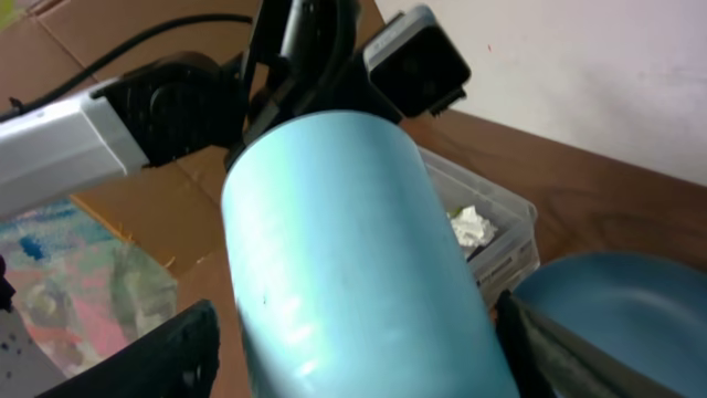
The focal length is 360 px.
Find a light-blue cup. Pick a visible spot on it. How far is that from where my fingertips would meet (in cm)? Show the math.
Where the fingertips would meet: at (349, 328), depth: about 9.5 cm
Light-blue cup: at (367, 324), depth: about 7.0 cm
Forward = object depth - fingertip depth = 7.0 - 9.5 = -2.5 cm
Right of the fingertips: about 0.4 cm
Down from the fingertips: about -1.0 cm
Distance = sqrt(forward^2 + right^2 + down^2) = sqrt((-2.5)^2 + 0.4^2 + (-1.0)^2) = 2.7 cm
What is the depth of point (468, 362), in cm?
7.2
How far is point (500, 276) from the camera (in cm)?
41.2
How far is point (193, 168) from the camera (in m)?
0.866
